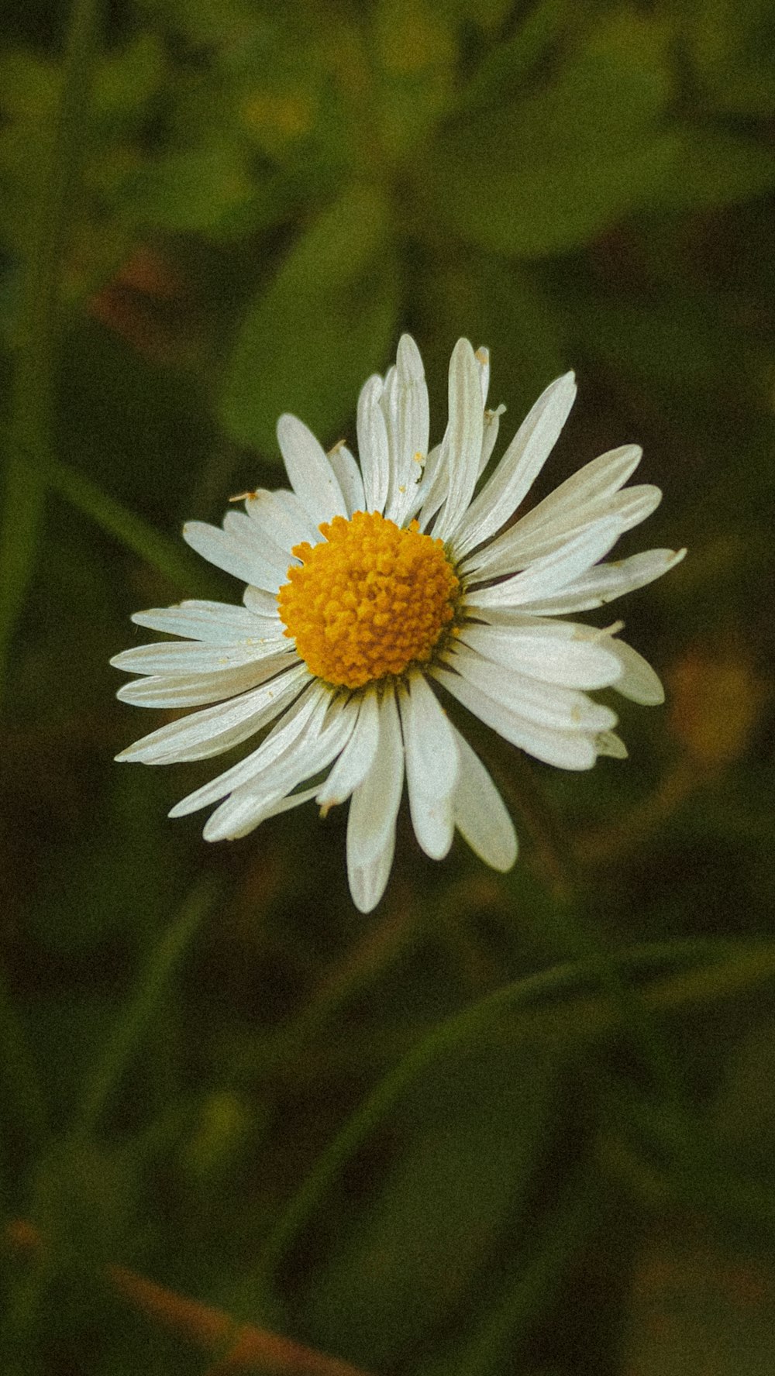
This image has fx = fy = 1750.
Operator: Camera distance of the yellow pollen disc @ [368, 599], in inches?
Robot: 2.7 in.
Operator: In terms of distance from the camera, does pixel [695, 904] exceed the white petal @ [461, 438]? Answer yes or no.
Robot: yes
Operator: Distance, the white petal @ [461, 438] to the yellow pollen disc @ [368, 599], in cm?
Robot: I'd say 0.8 cm.
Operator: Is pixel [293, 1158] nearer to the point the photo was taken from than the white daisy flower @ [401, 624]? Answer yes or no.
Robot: no
